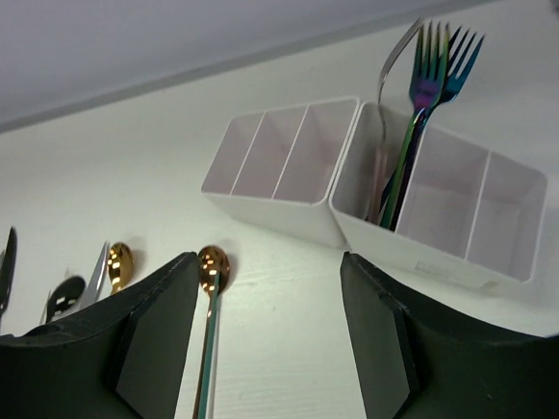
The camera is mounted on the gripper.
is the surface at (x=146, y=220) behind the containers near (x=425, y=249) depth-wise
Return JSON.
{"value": true}
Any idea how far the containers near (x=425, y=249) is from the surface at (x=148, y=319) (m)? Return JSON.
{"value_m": 0.230}
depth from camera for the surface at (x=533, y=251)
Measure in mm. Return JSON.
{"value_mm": 298}
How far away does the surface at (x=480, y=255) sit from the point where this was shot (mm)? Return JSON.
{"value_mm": 349}
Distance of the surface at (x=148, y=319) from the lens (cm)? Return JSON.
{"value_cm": 9.1}
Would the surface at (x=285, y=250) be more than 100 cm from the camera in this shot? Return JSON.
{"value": false}
